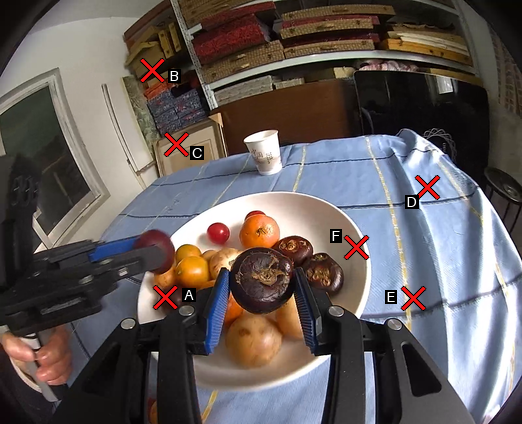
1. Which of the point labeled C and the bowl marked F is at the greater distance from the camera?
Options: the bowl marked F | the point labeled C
the point labeled C
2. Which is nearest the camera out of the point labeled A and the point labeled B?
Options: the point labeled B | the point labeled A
the point labeled A
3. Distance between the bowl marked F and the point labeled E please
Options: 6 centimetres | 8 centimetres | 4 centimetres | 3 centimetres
8 centimetres
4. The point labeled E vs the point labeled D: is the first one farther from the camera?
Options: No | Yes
No
